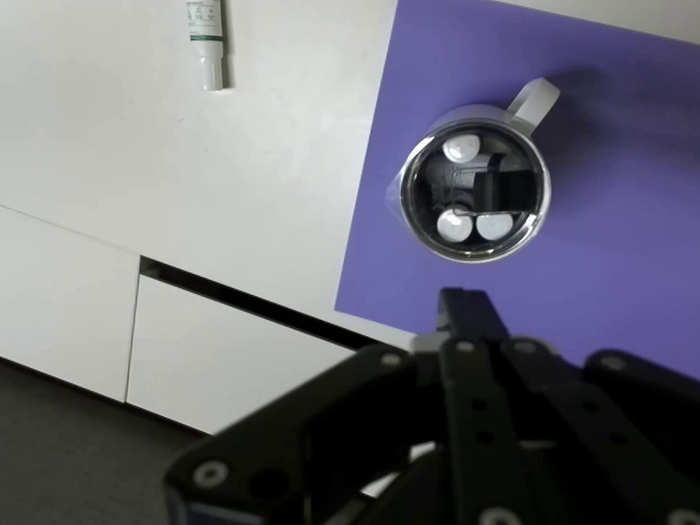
(1) How far is the purple mat located at (658,240) located from the cup located at (476,191), in cm?
Solution: 17 cm
(2) Say the depth of the cup located at (476,191). [cm]
Solution: 31 cm
(3) So how far is the spot at pixel (236,342) from the spot at pixel (339,142), in cm?
Solution: 22 cm
(4) Quick one: the purple mat located at (658,240) or the spot at pixel (204,170), which is farther out from the camera?
Solution: the spot at pixel (204,170)
(5) Tell me the distance between the camera and the spot at pixel (267,62). [cm]
Solution: 40 cm
